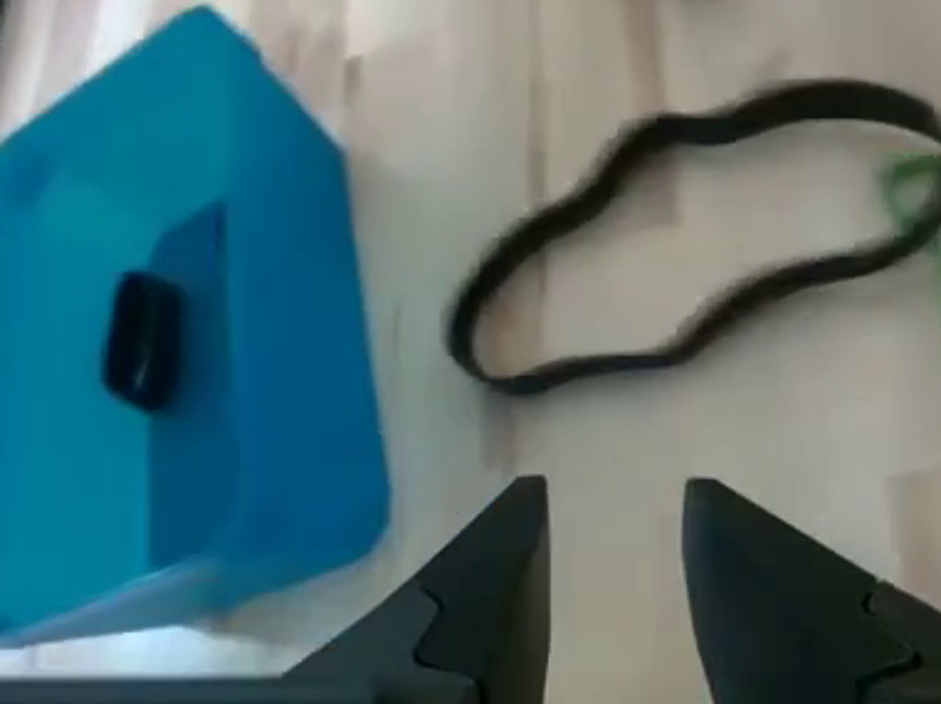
Which direction, left or right, aligns the end effector with the blue bin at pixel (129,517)?
[A] right [B] left
-> B
Suppose you drive the end effector forward by 5in. Would you still come up short of the blue bin?
[A] Yes [B] No
-> A
